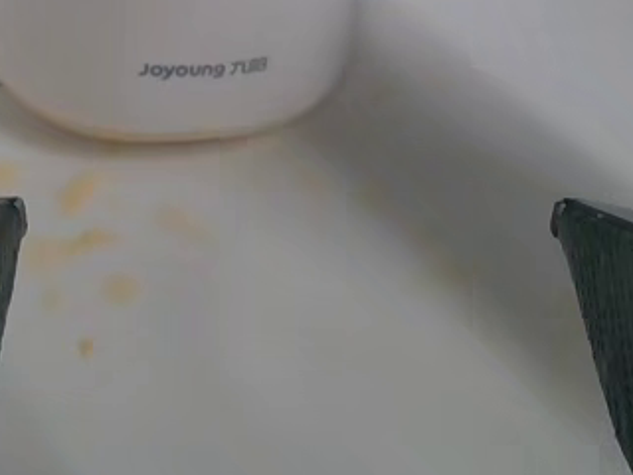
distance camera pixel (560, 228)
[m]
Around 0.104 metres

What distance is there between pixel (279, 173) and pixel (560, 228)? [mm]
Around 125 millimetres

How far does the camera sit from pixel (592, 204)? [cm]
Around 9.8 centimetres

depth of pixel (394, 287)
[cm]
Around 19.6 centimetres

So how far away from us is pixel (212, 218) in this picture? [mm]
Around 201 millimetres

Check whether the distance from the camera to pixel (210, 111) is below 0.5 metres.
Yes

